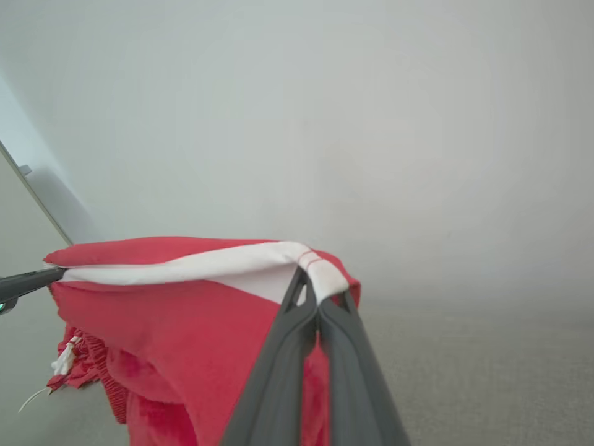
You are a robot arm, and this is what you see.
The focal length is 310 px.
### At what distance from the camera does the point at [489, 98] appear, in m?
~0.339m

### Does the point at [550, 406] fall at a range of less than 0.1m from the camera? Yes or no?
No

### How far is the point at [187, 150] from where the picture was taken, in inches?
~27.2in

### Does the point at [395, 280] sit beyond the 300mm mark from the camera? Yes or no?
Yes

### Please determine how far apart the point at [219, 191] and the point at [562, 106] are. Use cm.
~62.4cm

